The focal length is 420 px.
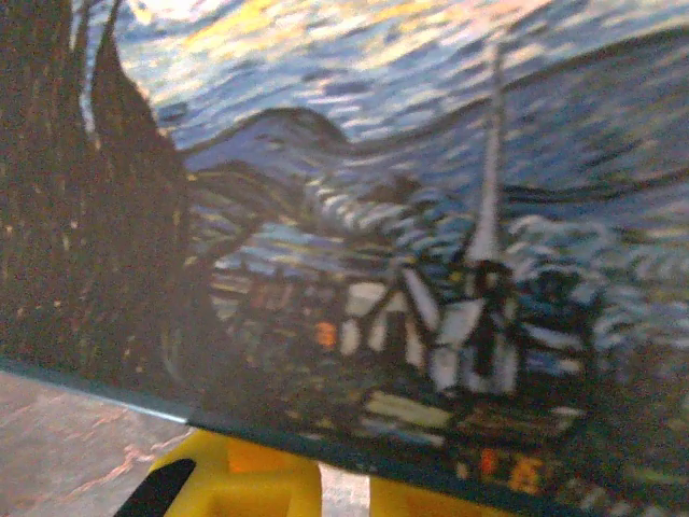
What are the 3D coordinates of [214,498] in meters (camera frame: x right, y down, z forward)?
(-0.018, 0.032, 0.056)

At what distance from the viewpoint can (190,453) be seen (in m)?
0.066

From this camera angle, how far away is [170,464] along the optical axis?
0.063 meters

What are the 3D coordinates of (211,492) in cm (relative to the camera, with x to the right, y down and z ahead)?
(-1.9, 3.2, 5.6)

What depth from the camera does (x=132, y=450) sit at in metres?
0.152

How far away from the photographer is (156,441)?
149 millimetres

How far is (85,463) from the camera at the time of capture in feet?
0.518

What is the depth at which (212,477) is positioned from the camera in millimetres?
59

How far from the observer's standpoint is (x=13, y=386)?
6.60 inches

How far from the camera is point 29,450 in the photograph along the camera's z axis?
166 mm

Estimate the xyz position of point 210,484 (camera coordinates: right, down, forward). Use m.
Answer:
(-0.019, 0.032, 0.058)

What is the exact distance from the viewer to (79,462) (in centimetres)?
15.9
